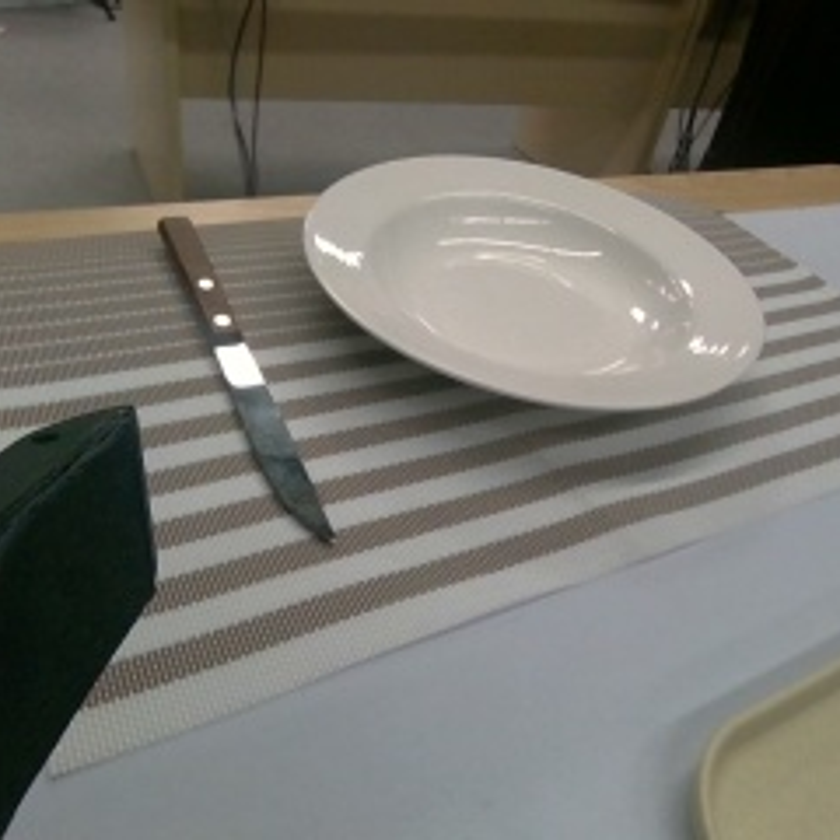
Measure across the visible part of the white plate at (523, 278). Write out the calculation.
True size ≈ 20.7 cm
Edge pixels: (307, 226), (762, 340)
Size in the image = sqrt((762 - 307)^2 + (340 - 226)^2) = 469 px
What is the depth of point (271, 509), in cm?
25.7
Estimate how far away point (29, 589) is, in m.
0.066
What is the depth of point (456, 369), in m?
0.280
